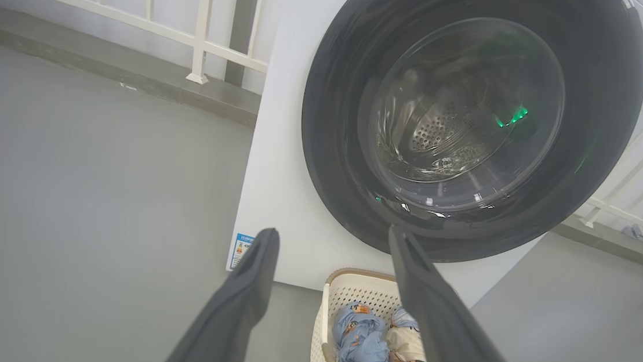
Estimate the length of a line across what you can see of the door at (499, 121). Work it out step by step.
Actual span ≈ 46.7 cm
Edges: (301, 121), (636, 121)
Apparent span = 636 - 301 = 335 px
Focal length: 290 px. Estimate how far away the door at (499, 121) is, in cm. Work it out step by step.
Depth = focal length · actual span / apparent span = 290 · 46.7 / 335 = 40.4 cm
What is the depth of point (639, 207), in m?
1.578
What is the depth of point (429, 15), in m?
0.337
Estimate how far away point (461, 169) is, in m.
0.517
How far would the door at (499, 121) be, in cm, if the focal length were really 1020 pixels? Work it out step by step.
Depth = focal length · actual span / apparent span = 1020 · 46.7 / 335 = 142.2 cm
